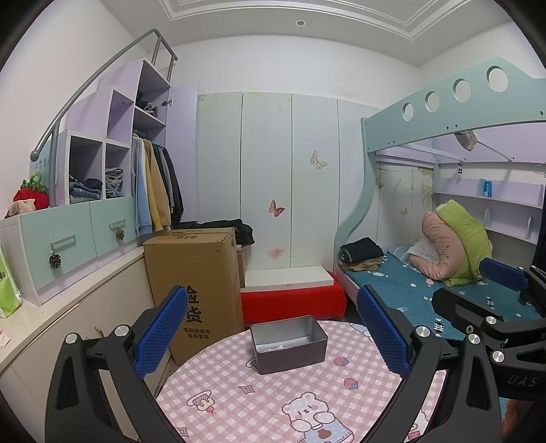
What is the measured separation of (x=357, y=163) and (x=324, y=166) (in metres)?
0.305

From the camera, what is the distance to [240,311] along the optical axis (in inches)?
47.78

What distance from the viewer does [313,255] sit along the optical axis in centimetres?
177.7

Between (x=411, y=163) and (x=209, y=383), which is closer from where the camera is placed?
(x=209, y=383)

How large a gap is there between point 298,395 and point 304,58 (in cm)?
218.4

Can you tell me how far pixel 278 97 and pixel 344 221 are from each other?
1.187m

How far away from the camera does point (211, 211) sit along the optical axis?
162.8 cm

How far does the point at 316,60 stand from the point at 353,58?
40.9cm

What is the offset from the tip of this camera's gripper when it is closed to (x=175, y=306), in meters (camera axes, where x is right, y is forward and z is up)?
(-0.051, -0.035, -0.006)

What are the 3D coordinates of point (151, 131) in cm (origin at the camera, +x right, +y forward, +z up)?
(-99.4, 136.2, 78.1)

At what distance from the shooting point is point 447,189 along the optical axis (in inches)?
60.41

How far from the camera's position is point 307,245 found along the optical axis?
175.7 cm

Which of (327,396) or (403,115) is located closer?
(327,396)

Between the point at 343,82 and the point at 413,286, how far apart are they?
1783 millimetres

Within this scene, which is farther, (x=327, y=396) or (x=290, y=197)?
(x=290, y=197)

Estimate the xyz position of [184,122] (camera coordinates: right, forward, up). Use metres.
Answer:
(-0.703, 1.404, 0.834)

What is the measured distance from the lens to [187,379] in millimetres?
318

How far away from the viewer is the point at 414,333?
62 mm

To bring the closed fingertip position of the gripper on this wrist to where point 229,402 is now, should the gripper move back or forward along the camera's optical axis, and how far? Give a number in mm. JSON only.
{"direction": "forward", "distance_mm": 144}

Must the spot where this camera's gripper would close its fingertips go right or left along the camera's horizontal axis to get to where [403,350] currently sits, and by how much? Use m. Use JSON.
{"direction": "right", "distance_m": 0.050}

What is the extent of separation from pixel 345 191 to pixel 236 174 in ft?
2.977

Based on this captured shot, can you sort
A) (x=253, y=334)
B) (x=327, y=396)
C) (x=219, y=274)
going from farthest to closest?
(x=219, y=274), (x=253, y=334), (x=327, y=396)

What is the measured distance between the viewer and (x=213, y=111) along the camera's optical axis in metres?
1.478

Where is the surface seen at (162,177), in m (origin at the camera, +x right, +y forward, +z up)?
(-0.736, 1.231, 0.341)

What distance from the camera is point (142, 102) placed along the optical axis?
1.042 meters

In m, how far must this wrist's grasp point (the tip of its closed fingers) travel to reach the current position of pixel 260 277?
1.506

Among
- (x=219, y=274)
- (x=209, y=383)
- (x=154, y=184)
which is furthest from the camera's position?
(x=154, y=184)
